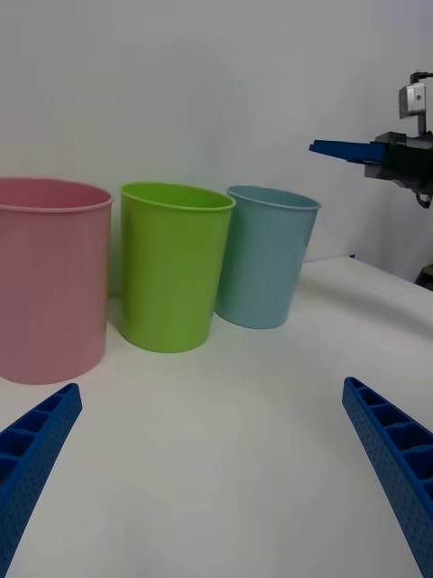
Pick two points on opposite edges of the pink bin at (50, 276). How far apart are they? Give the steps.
Actual size ≈ 25.1 cm
Edges: (56, 180), (56, 382)
Size in the image = 382 − 180 = 202 px
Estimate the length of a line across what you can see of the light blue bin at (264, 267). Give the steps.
Actual size ≈ 25.2 cm
Edges: (256, 328), (274, 190)
Size in the image = √((274 − 256)² + (328 − 190)²) = 139 px
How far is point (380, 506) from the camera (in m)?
0.34
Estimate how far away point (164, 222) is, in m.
0.41
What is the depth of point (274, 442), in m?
0.39
